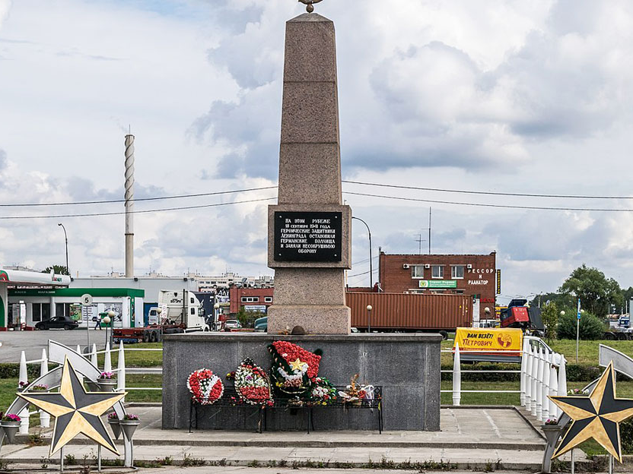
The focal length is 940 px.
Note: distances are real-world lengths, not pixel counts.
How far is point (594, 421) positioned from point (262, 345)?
5448 mm

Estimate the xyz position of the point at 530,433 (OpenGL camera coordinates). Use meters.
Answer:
(3.21, -2.94, -14.05)

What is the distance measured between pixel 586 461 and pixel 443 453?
1924 mm

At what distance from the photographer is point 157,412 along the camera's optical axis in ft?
54.7

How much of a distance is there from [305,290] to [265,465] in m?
3.71

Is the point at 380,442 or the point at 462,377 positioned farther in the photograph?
the point at 462,377

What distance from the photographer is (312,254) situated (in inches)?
595

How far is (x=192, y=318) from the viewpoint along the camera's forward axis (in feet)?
189

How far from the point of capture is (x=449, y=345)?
44.5 metres

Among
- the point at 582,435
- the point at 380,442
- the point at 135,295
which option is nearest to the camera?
the point at 582,435

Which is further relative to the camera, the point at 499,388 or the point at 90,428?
the point at 499,388

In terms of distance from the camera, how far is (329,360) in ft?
47.3

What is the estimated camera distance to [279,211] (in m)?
15.1

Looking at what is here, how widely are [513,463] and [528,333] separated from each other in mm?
34609

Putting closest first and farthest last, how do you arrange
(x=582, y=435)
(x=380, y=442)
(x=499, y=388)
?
(x=582, y=435) < (x=380, y=442) < (x=499, y=388)

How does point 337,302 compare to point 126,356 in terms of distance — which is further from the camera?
point 126,356

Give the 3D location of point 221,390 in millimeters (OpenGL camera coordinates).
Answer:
(-1444, -2319, -14217)

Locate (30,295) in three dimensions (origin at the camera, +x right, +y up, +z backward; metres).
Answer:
(-21.87, -4.44, -71.75)

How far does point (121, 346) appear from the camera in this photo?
17.0 m

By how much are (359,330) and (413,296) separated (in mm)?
3533

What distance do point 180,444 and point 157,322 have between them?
54679 millimetres

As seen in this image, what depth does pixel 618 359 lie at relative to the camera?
11561 millimetres

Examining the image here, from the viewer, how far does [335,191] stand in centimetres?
1517
